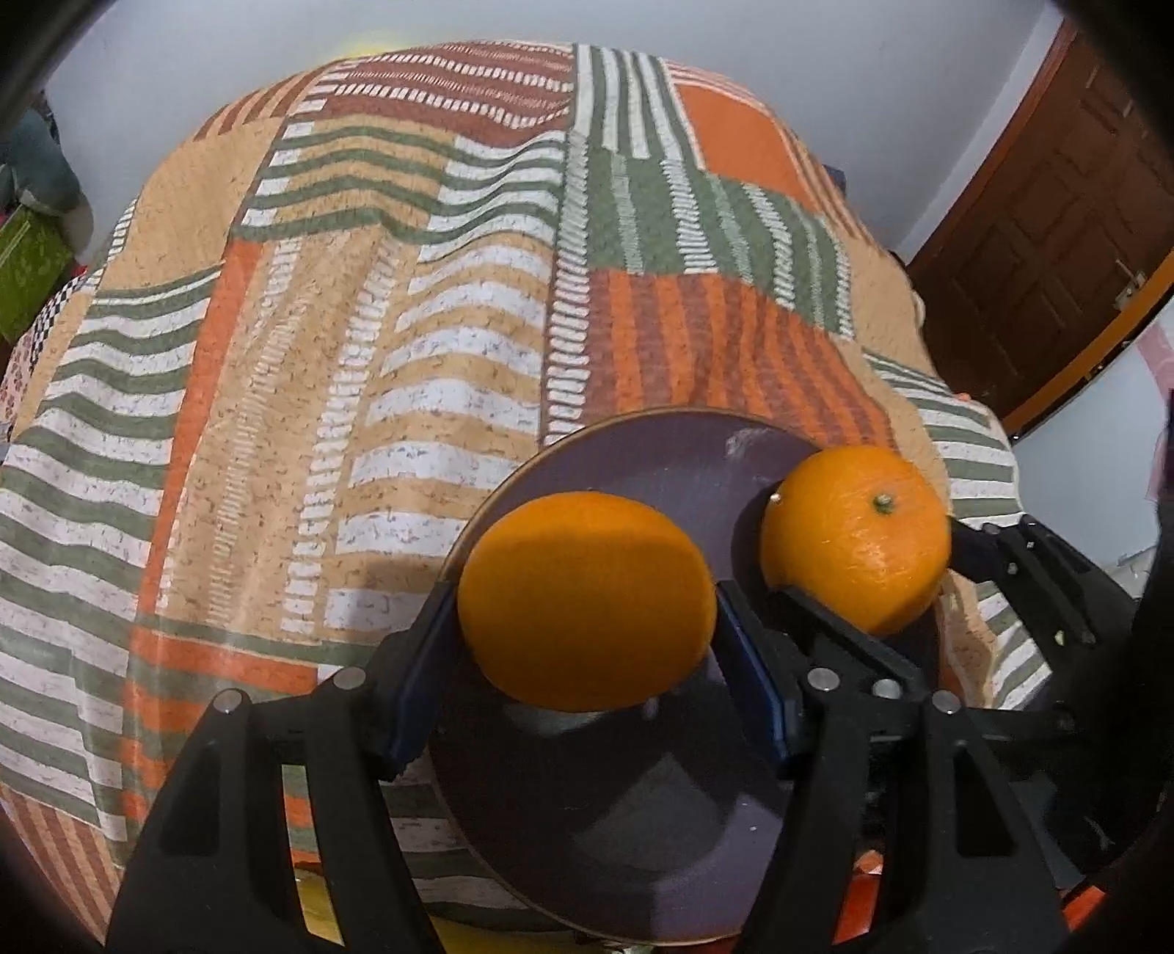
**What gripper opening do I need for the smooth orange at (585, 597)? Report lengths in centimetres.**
5.8 centimetres

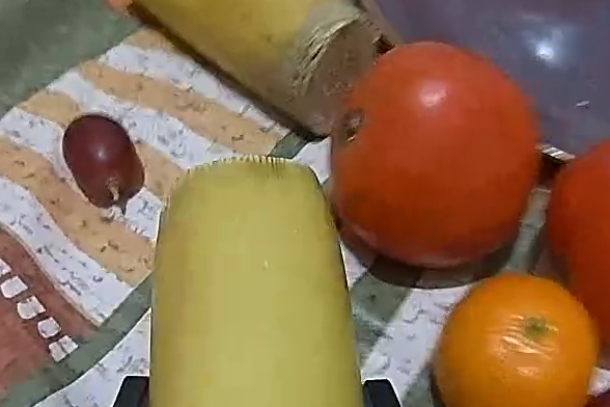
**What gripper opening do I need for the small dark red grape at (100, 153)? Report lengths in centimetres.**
1.8 centimetres

